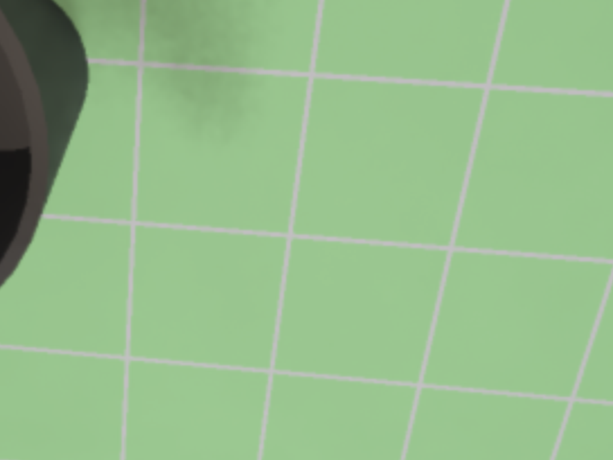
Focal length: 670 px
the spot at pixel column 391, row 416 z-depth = 25.8 centimeters
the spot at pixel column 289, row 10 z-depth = 20.4 centimeters
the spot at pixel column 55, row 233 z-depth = 21.7 centimeters
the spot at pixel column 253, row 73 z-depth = 20.9 centimeters
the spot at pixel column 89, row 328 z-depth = 23.1 centimeters
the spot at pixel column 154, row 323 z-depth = 23.4 centimeters
